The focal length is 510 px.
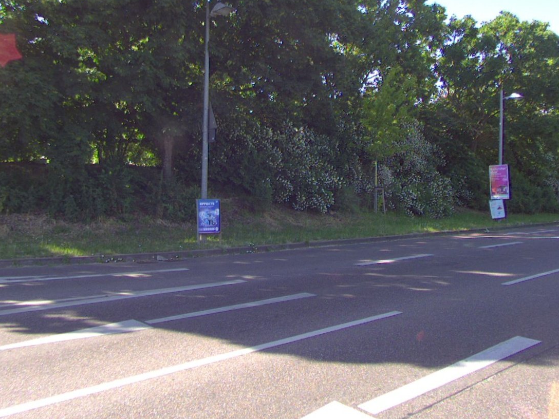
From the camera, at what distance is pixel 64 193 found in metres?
13.9

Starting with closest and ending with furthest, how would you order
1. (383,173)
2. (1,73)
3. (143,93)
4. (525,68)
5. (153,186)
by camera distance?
(1,73) → (143,93) → (153,186) → (383,173) → (525,68)

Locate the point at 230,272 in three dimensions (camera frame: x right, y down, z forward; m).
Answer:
(-0.93, 1.14, 9.58)

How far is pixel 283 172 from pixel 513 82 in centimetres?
1655

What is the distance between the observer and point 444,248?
47.6 ft

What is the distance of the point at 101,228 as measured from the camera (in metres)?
13.6

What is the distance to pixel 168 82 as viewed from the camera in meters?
14.4

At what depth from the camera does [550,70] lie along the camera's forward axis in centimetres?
3040

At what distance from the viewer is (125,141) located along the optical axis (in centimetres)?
1995

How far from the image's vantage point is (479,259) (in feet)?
40.5

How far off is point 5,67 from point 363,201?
17.5 metres

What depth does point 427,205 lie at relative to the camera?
25178 millimetres

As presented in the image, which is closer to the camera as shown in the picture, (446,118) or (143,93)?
(143,93)

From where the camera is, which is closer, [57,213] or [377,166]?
[57,213]

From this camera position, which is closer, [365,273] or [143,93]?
[365,273]

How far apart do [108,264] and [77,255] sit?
82 centimetres

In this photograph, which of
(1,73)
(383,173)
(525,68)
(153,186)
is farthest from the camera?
(525,68)

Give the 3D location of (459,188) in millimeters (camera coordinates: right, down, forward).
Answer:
(9562, -1132, 28999)

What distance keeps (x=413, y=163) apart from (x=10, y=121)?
2016 cm

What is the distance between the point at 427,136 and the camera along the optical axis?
3178 centimetres

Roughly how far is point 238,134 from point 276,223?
4.11 metres

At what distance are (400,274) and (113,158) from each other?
10.3 meters

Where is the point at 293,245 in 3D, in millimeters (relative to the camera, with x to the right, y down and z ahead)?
(363, 974, 14490)
